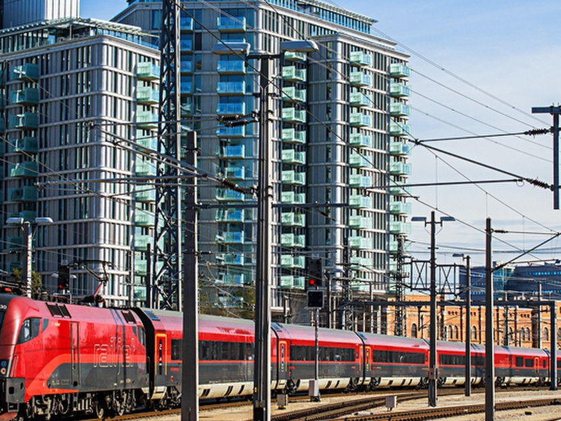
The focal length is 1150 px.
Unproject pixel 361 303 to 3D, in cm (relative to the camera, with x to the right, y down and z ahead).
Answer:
(471, 543, 6698)

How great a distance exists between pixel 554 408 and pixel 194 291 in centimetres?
2457

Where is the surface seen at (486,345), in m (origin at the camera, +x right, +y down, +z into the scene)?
(5.98, 3.92, 33.39)

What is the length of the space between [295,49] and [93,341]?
549 inches

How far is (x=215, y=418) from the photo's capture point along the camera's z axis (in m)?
37.0

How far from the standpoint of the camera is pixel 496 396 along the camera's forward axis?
64.4 meters

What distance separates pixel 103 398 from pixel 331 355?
24.6m

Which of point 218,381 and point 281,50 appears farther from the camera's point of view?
point 218,381

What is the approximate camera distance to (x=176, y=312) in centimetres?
4110

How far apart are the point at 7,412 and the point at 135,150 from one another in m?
8.09

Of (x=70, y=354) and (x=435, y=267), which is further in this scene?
(x=435, y=267)

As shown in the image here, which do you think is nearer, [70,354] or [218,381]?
[70,354]

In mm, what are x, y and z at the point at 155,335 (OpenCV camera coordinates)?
(-4141, 4107, 37804)

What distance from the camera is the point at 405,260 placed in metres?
72.1

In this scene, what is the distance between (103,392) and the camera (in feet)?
114

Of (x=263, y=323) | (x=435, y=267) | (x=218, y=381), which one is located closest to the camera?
(x=263, y=323)

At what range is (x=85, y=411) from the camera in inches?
1320

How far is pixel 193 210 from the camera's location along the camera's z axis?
3135 centimetres

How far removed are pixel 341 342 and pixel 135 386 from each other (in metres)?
24.3

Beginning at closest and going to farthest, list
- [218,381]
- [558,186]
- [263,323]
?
1. [263,323]
2. [558,186]
3. [218,381]

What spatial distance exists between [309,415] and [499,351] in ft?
135

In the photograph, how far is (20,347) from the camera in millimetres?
28653

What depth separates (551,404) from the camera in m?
54.7
